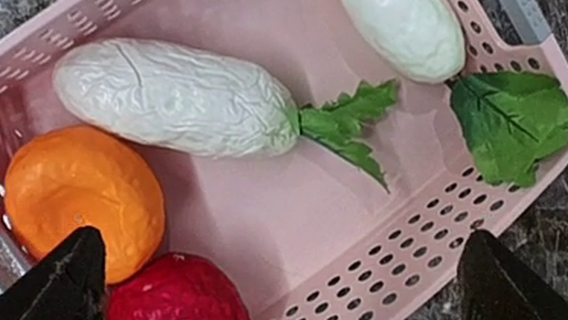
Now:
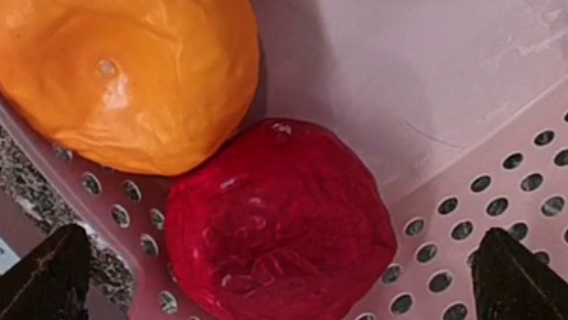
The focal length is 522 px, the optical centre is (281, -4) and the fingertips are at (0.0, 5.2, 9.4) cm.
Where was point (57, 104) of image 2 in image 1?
[47, 237]
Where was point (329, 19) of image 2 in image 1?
[208, 193]
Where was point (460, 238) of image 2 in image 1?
out of view
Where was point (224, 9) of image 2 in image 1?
[145, 189]
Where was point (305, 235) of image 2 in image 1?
[193, 315]
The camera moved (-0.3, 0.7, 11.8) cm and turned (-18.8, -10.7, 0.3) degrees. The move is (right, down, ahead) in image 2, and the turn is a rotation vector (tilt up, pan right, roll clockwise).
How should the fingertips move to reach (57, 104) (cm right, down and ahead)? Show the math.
In image 1: (47, 237)
Lens distortion: too large to triangulate
Depth by eye ≈ 13.2 cm
Right of the camera ≈ -6.1 cm
Down from the camera ≈ 3.0 cm
From the fingertips = (right, down, depth) - fingertips = (-6.1, 3.0, 13.2) - (0.0, 5.2, 9.4) = (-6.1, -2.2, 3.8) cm
Would closing now pinch that exact spot? no
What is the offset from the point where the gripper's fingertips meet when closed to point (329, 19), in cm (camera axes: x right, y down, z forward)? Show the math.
In image 1: (208, 193)
Lens distortion: too large to triangulate
Depth by eye ≈ 18.4 cm
Right of the camera = (x - centre x) * depth / focal length = (329 - 281) * 18.4 / 522 = 1.7 cm
Down from the camera = (y - centre y) * depth / focal length = (19 - (-4)) * 18.4 / 522 = 0.8 cm
From the fingertips = (right, down, depth) - fingertips = (1.7, 0.8, 18.4) - (0.0, 5.2, 9.4) = (1.7, -4.4, 9.0) cm
Would closing now pinch that exact spot? no
